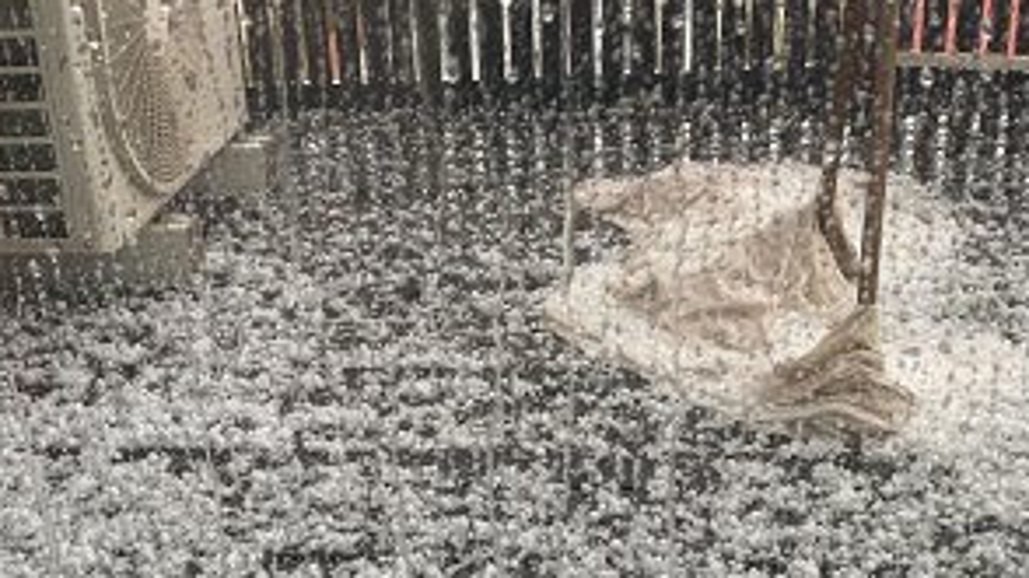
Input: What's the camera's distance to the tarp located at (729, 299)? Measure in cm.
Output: 338 cm.
